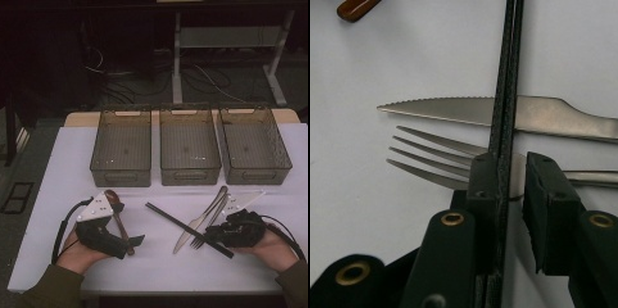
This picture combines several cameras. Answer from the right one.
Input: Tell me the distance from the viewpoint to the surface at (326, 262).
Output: 13.0 cm.
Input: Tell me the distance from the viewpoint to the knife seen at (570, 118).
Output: 13.0 cm.
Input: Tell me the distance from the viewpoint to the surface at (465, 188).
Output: 12.5 cm.
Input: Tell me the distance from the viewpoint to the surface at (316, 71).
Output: 19.2 cm.
